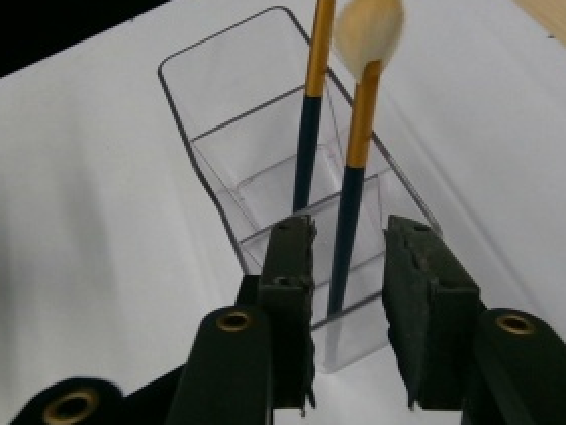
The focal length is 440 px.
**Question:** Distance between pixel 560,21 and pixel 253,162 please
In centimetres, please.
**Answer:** 26.4 cm.

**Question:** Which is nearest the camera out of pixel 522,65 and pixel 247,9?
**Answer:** Pixel 522,65.

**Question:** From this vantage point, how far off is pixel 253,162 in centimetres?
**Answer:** 20.3 cm.

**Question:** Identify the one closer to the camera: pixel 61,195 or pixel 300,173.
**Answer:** Pixel 300,173.

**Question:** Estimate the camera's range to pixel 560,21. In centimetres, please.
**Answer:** 30.7 cm.

